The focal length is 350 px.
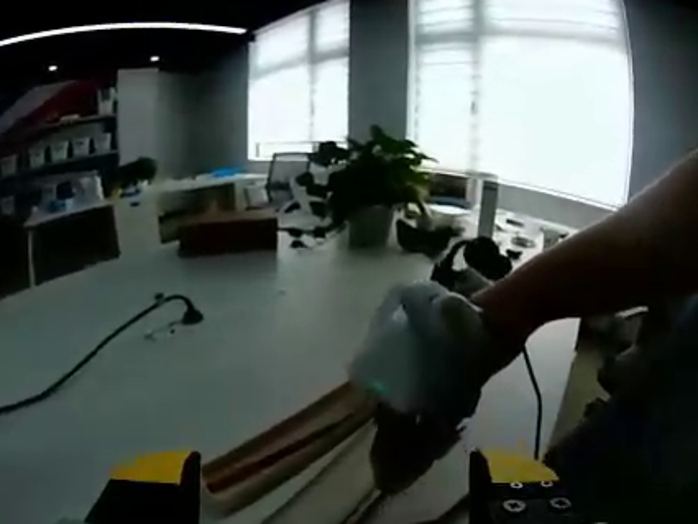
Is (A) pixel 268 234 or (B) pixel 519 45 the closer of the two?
(A) pixel 268 234

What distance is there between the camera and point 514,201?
2.472m

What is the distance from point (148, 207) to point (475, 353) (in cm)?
323.4

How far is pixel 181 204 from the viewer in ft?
11.748

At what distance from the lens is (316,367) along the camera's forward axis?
484mm

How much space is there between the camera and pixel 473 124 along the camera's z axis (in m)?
2.536

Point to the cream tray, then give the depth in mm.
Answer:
(303, 510), 258 mm

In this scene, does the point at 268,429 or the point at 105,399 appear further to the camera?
the point at 105,399

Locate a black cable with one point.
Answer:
(107,340)

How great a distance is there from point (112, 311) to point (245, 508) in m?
0.569

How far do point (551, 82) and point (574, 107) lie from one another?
25.3cm

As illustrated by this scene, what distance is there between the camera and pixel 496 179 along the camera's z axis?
2508 millimetres

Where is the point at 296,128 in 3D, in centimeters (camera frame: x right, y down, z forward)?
(-62.2, -159.8, 392.2)

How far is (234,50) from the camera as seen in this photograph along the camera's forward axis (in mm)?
4396

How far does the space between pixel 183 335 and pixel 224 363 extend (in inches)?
4.94

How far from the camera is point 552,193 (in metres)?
2.256

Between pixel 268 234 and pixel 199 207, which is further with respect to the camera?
pixel 199 207

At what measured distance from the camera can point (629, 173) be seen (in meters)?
1.802

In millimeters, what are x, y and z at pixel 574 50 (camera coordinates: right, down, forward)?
(1634, -1623, 1806)

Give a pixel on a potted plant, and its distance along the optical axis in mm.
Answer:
(370, 176), 1035 mm
